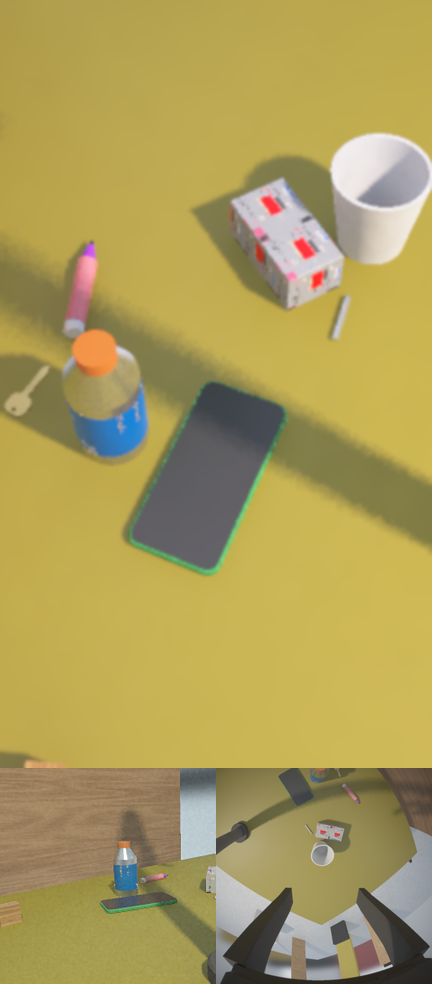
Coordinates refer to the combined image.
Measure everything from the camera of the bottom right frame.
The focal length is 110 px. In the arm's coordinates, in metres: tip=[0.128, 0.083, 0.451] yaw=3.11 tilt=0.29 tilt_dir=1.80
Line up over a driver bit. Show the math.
Driver bit: pixel (308, 829)
Spot straight below the gripper: (313, 829)
Offset right in the picture ≈ -0.019 m
Offset up in the picture ≈ 0.003 m
Picture right, in the arm's axes = (cos(yaw), sin(yaw)) = (cos(3.11), sin(3.11)) = (-1.000, 0.032)
Picture up, in the arm's axes = (-sin(yaw), cos(yaw)) = (-0.032, -1.000)
Move = offset right × picture right + offset up × picture up = -0.019 × (-1.000, 0.032) + 0.003 × (-0.032, -1.000) = (0.019, -0.004) m
Goal = tip + move = (0.128, 0.083) + (0.019, -0.004) = (0.147, 0.079) m
Distance to move = √(0.019² + (-0.004)²) = 0.019 m
Lined up before the move (within 0.02 m)? 0.019 < 0.02, so yes
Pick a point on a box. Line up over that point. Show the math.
Box: pixel (329, 831)
Spot straight below the gripper: (313, 829)
Offset right in the picture ≈ 0.058 m
Offset up in the picture ≈ 0.002 m
Picture right, in the arm's axes = (cos(yaw), sin(yaw)) = (cos(3.11), sin(3.11)) = (-1.000, 0.032)
Picture up, in the arm's axes = (-sin(yaw), cos(yaw)) = (-0.032, -1.000)
Move = offset right × picture right + offset up × picture up = 0.058 × (-1.000, 0.032) + 0.002 × (-0.032, -1.000) = (-0.058, 0.000) m
Goal = tip + move = (0.128, 0.083) + (-0.058, 0.000) = (0.070, 0.083) m
Distance to move = √((-0.058)² + 0.000²) = 0.058 m
Lined up before the move (within 0.02 m)? 0.058 ≥ 0.02, so no
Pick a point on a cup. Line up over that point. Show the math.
Cup: pixel (322, 854)
Spot straight below the gripper: (313, 829)
Offset right in the picture ≈ 0.035 m
Offset up in the picture ≈ -0.103 m
Picture right, in the arm's axes = (cos(yaw), sin(yaw)) = (cos(3.11), sin(3.11)) = (-1.000, 0.032)
Picture up, in the arm's axes = (-sin(yaw), cos(yaw)) = (-0.032, -1.000)
Move = offset right × picture right + offset up × picture up = 0.035 × (-1.000, 0.032) + (-0.103) × (-0.032, -1.000) = (-0.032, 0.104) m
Goal = tip + move = (0.128, 0.083) + (-0.032, 0.104) = (0.096, 0.187) m
Distance to move = √((-0.032)² + 0.104²) = 0.109 m
Lined up before the move (within 0.02 m)? 0.109 ≥ 0.02, so no
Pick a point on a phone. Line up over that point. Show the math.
Phone: pixel (296, 786)
Spot straight below the gripper: (313, 829)
Offset right in the picture ≈ -0.062 m
Offset up in the picture ≈ 0.175 m
Picture right, in the arm's axes = (cos(yaw), sin(yaw)) = (cos(3.11), sin(3.11)) = (-1.000, 0.032)
Picture up, in the arm's axes = (-sin(yaw), cos(yaw)) = (-0.032, -1.000)
Move = offset right × picture right + offset up × picture up = -0.062 × (-1.000, 0.032) + 0.175 × (-0.032, -1.000) = (0.056, -0.177) m
Goal = tip + move = (0.128, 0.083) + (0.056, -0.177) = (0.184, -0.094) m
Distance to move = √(0.056² + (-0.177)²) = 0.186 m
Lined up before the move (within 0.02 m)? 0.186 ≥ 0.02, so no
